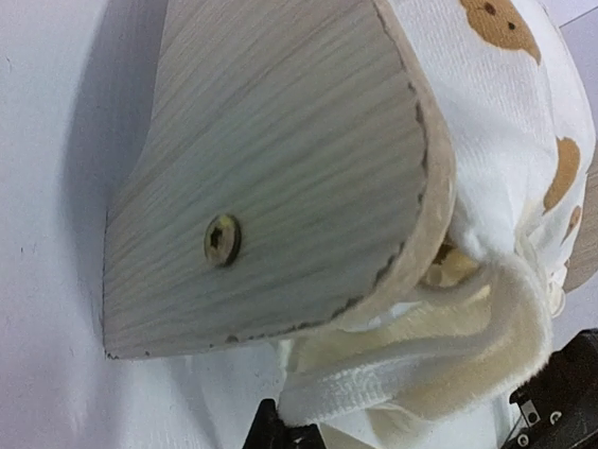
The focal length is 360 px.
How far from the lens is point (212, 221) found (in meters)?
0.08

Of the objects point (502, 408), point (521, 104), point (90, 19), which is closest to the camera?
point (521, 104)

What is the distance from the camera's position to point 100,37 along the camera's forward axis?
7.24 inches

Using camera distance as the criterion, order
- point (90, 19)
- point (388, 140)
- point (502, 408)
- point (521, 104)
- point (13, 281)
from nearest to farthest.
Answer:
point (388, 140) < point (521, 104) < point (13, 281) < point (90, 19) < point (502, 408)

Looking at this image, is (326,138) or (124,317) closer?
(326,138)

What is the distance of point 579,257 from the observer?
1.233 ft

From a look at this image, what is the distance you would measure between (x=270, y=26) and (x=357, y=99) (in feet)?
0.14

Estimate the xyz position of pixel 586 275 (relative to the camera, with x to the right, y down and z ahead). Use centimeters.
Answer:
(38.0, 6.6, 37.1)

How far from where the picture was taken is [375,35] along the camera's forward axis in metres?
0.06

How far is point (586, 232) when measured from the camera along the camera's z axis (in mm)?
372

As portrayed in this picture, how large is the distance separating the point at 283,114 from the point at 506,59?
0.06m

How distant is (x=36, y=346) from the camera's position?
11.4 cm

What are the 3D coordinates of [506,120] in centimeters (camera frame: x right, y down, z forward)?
(5.2, -2.6, 7.8)

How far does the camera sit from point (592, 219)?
36.9 centimetres

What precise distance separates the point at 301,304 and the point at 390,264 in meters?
0.02

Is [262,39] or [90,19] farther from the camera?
[90,19]

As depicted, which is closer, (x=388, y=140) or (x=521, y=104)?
(x=388, y=140)

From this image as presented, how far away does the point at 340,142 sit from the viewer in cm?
6.4

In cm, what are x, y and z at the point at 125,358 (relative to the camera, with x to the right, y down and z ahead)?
(-6.4, 4.9, 11.7)

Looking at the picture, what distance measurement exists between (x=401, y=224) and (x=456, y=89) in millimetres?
46

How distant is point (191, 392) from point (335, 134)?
0.483 ft

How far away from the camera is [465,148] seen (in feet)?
0.23
